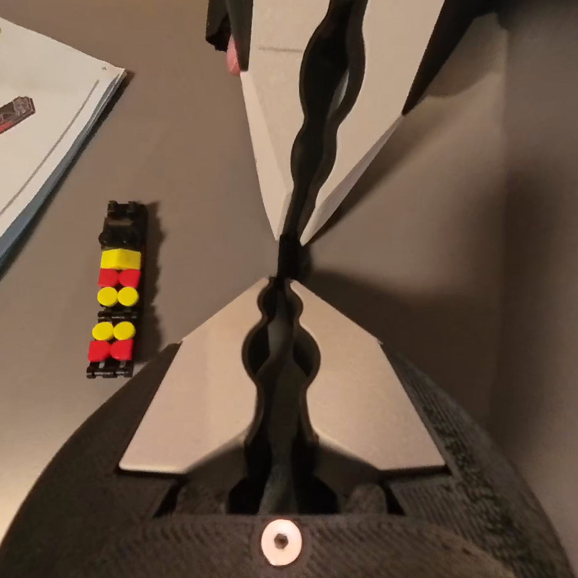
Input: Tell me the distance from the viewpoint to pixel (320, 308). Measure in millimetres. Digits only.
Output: 113
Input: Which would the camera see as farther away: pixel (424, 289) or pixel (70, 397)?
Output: pixel (424, 289)
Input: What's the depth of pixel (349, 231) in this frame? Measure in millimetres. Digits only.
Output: 170
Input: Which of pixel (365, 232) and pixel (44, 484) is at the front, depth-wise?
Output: pixel (44, 484)
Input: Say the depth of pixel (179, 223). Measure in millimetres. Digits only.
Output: 162
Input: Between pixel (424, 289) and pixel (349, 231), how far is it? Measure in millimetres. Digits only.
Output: 47
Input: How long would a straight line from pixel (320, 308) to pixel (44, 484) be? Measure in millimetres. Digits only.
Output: 83
